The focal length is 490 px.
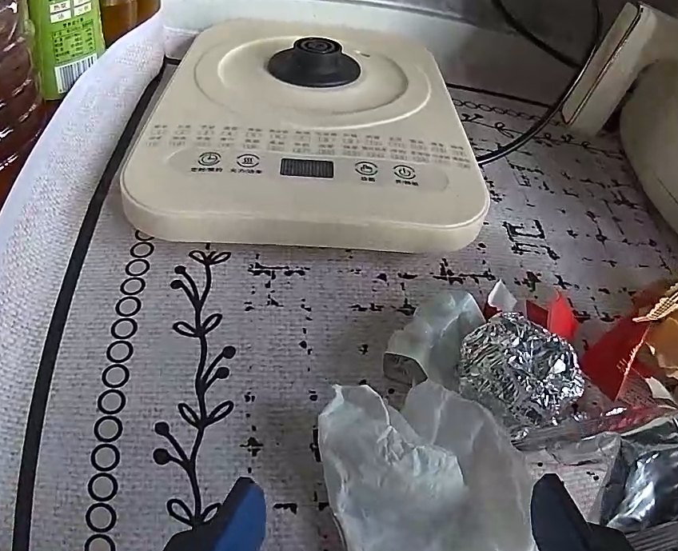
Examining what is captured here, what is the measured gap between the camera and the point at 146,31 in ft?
0.929

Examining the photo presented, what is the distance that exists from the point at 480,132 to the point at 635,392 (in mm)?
210

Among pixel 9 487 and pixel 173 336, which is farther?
pixel 173 336

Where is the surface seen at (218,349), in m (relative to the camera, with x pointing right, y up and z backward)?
(-0.046, -0.027, -0.183)

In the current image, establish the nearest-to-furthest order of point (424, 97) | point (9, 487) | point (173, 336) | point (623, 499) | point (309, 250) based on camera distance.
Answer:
point (623, 499) → point (9, 487) → point (173, 336) → point (309, 250) → point (424, 97)

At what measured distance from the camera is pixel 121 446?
0.498 ft

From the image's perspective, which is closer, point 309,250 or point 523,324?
point 523,324

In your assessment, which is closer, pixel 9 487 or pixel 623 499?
pixel 623 499

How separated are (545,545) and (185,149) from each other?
211 millimetres

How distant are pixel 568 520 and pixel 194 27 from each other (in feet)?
1.265

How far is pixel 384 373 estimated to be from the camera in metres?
0.178

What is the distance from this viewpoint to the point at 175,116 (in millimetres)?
237

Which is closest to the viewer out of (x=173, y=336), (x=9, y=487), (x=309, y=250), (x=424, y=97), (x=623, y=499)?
(x=623, y=499)

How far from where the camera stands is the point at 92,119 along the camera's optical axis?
0.802ft

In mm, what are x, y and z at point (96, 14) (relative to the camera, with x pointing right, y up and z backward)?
(-143, 157, -234)

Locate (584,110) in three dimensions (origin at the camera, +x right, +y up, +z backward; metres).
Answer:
(0.161, 0.119, -0.295)

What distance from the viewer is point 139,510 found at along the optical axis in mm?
138

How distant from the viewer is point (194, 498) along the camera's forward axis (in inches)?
5.67

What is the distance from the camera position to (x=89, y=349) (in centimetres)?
17.5

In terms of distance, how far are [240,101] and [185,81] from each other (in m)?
0.043

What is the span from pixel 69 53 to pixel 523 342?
0.909ft

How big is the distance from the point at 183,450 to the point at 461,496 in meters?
0.094

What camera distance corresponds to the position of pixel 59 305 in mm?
187
